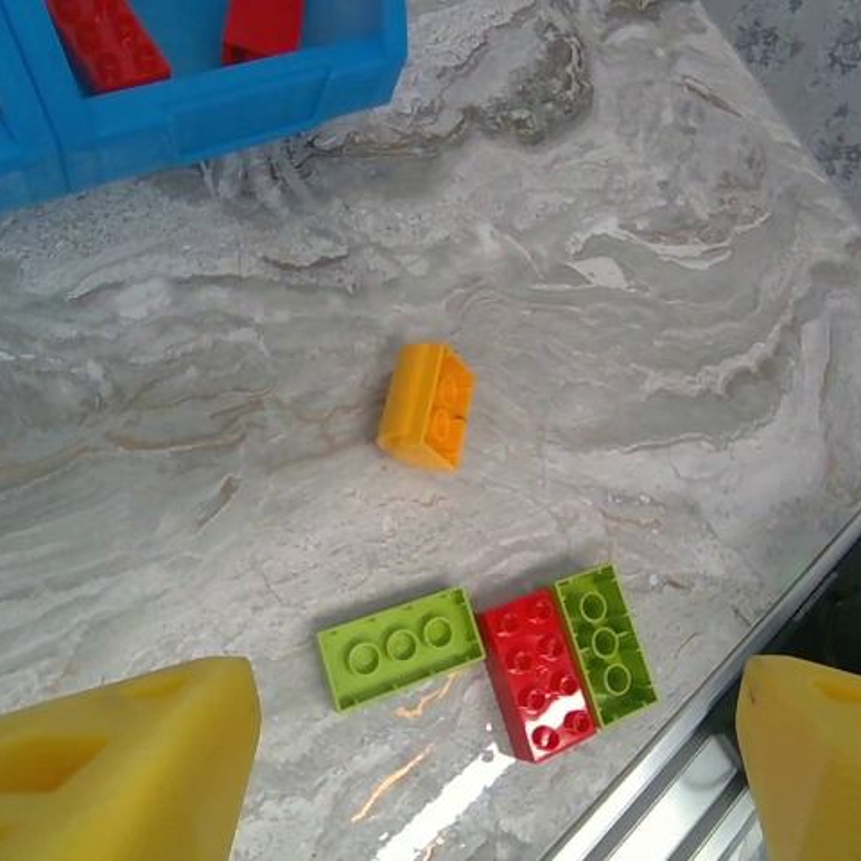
In this photo, the way the red brick near x=537, y=673 must go, left or right, to reach the lime green brick near x=397, y=648 is left.
Horizontally, the gripper falls on this side of the orange brick near x=426, y=408 in the photo: right
The way the orange brick near x=426, y=408 must go, vertically in the frame, to land at the lime green brick near x=397, y=648 is down.
